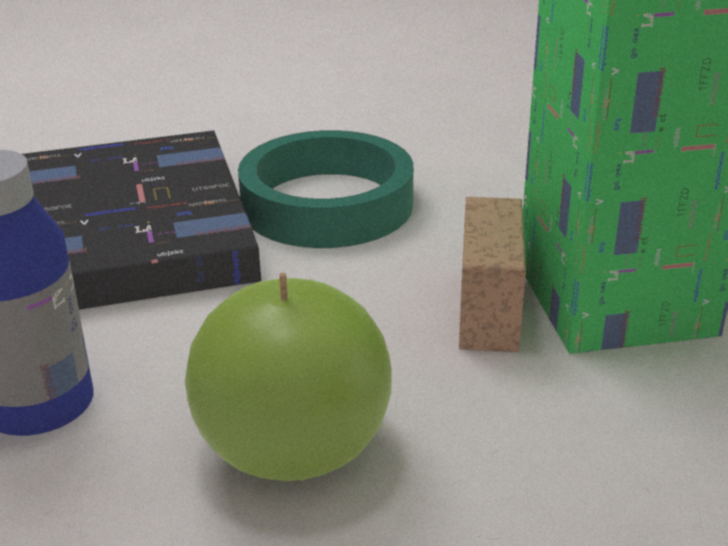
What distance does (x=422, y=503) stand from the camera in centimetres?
37.6

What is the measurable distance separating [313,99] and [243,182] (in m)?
0.176

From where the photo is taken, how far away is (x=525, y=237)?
49.8 centimetres

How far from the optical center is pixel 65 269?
0.394 m

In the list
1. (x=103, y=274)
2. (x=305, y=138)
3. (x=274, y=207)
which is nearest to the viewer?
(x=103, y=274)

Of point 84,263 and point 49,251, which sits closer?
point 49,251

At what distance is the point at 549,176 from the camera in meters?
0.453

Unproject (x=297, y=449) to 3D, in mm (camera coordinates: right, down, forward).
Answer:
(-23, 61, 352)

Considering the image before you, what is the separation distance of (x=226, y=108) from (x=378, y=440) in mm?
351

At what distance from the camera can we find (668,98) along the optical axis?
39.3 centimetres

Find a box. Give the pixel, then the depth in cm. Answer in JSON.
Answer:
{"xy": [492, 275], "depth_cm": 43.3}

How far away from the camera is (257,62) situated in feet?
2.516

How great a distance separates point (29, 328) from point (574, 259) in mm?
220

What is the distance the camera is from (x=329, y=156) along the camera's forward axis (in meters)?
0.599

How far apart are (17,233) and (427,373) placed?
17.7cm

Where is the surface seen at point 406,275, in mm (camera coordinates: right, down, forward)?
(21, 1, 510)

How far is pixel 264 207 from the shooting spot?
1.749 ft

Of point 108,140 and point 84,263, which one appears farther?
point 108,140
